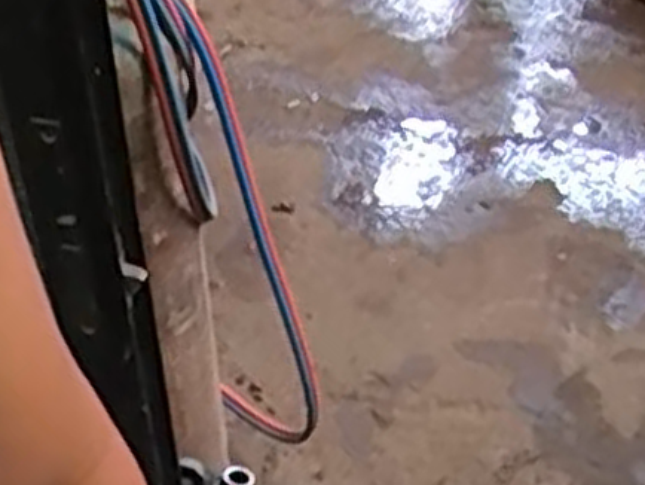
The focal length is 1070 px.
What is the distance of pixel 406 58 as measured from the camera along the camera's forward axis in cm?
282.1

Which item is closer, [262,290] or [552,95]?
[262,290]

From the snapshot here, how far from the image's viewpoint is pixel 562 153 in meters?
2.44

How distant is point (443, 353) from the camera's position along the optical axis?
2.06 metres

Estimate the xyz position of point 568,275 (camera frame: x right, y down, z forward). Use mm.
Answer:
(509, 70, 2199)

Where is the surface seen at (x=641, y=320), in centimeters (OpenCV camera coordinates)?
(63.8, 15.7, 212.2)

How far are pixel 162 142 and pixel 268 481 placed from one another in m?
0.75

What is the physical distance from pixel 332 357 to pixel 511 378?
33.9 cm

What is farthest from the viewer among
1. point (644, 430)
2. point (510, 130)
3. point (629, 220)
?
point (510, 130)

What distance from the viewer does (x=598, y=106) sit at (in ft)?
8.66

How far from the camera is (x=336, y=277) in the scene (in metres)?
2.24

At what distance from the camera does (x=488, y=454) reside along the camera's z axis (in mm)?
1855

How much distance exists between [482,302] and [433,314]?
0.393ft

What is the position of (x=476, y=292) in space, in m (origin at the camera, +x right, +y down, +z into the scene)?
(0.313, 0.102, 2.176)

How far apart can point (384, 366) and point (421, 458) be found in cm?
22.1

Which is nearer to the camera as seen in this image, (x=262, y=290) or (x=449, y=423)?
(x=449, y=423)

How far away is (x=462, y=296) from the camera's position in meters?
2.17

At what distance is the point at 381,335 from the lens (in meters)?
2.09

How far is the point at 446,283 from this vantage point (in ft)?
7.22

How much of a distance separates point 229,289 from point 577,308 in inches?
27.46

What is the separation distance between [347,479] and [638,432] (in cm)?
51.6

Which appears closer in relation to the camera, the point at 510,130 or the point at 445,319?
the point at 445,319

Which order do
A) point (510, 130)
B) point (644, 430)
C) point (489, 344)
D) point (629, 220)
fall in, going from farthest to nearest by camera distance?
1. point (510, 130)
2. point (629, 220)
3. point (489, 344)
4. point (644, 430)
